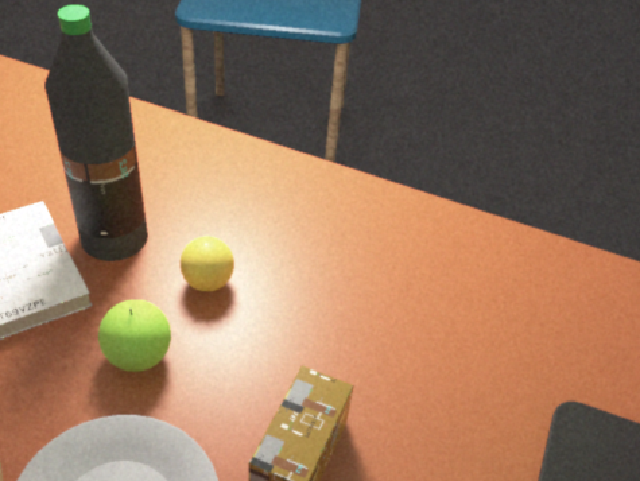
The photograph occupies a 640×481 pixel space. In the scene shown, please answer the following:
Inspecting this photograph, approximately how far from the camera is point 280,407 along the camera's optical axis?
70.7 centimetres

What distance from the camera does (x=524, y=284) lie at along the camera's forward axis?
0.953 meters

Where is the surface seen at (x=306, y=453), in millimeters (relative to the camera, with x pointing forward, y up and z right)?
(673, -199, -12)

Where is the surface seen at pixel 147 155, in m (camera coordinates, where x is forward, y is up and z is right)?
(1.086, 0.125, -0.255)

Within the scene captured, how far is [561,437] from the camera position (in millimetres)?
781

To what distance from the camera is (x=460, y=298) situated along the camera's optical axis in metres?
0.927

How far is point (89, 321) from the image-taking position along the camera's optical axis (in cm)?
85.4

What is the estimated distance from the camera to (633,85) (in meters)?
2.577

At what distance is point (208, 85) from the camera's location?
240.7 centimetres

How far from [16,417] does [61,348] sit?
0.320 ft

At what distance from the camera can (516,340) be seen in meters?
0.885

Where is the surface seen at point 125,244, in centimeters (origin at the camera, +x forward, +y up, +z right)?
(91.7, -0.5, -24.5)

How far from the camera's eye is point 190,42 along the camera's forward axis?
5.992 ft
